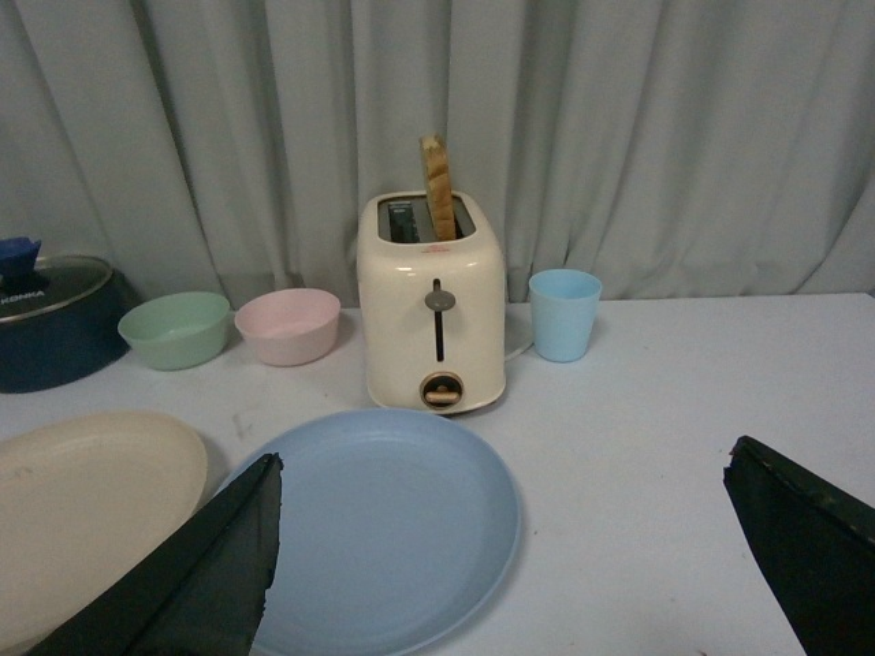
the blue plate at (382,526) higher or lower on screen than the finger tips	lower
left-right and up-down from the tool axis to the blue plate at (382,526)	left by 5.0 cm, down by 25.5 cm
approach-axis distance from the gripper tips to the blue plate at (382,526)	20.1 cm
